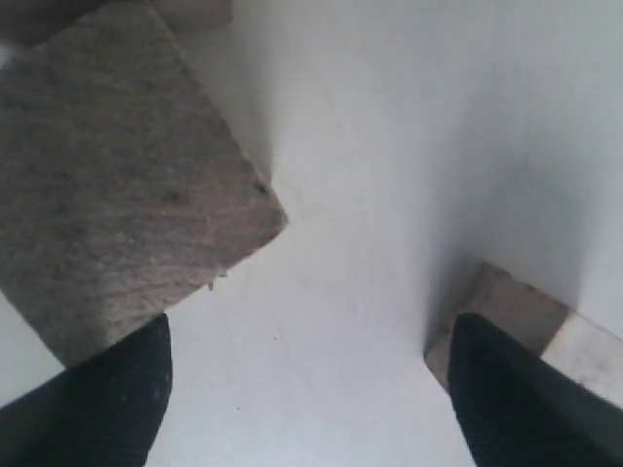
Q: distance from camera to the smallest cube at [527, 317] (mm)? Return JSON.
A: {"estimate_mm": 127}
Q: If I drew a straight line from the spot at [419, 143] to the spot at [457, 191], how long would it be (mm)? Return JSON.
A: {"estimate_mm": 19}
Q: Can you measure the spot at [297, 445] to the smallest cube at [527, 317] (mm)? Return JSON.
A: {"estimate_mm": 82}
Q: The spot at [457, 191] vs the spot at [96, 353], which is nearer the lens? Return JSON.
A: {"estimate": "spot at [96, 353]"}
